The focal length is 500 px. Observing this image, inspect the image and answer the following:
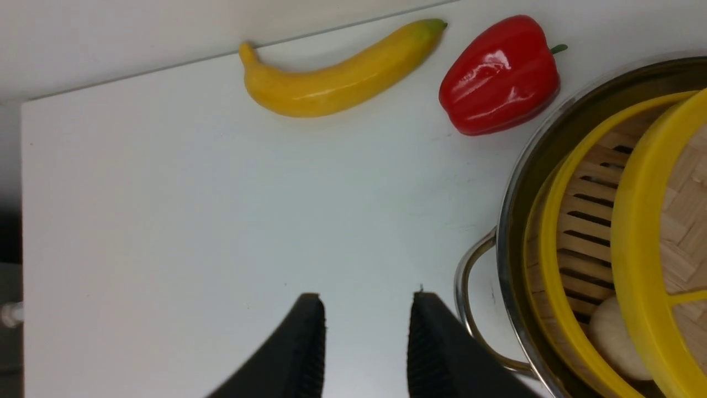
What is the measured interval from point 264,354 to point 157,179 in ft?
1.357

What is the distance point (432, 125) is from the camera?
17.02 inches

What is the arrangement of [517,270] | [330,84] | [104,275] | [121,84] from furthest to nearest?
1. [121,84]
2. [104,275]
3. [330,84]
4. [517,270]

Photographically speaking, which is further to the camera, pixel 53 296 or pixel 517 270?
pixel 53 296

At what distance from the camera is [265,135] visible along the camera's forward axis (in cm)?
45.4

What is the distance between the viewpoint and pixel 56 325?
0.445 meters

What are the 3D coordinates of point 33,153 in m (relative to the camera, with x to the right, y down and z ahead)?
(-0.316, -0.051, 0.491)

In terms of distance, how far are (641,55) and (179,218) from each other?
0.424 metres

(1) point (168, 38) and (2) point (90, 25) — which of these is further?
(1) point (168, 38)

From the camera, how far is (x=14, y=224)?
2.329 ft

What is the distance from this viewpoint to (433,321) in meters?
0.098

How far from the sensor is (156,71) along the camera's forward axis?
0.488m

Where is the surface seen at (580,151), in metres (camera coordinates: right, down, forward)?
(0.147, -0.035, 0.328)

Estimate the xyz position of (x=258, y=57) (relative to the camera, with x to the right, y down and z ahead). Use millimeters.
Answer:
(-91, -137, 464)

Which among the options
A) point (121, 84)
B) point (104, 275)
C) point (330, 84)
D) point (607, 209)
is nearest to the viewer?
point (607, 209)

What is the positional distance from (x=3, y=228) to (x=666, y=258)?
79.2cm

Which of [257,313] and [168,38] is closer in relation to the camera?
[257,313]

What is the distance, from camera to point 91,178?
1.552 ft

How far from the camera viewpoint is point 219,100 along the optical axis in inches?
18.48

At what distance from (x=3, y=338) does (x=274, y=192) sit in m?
0.454

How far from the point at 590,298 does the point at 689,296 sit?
0.081 meters

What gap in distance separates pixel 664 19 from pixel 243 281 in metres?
0.425

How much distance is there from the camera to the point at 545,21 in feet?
1.448
